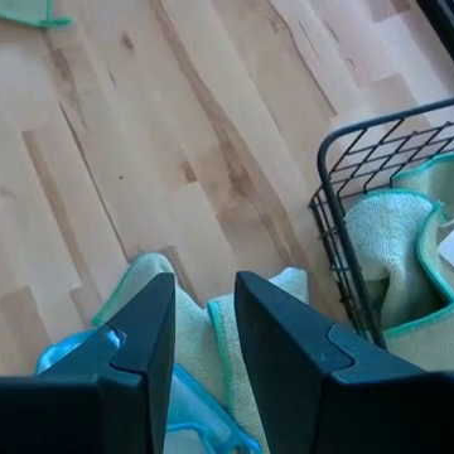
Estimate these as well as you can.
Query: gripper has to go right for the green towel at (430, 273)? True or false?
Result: True.
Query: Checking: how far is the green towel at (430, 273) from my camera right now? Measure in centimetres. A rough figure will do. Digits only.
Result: 29
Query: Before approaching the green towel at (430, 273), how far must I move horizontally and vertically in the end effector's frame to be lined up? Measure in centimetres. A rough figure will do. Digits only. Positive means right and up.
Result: (17, -8)
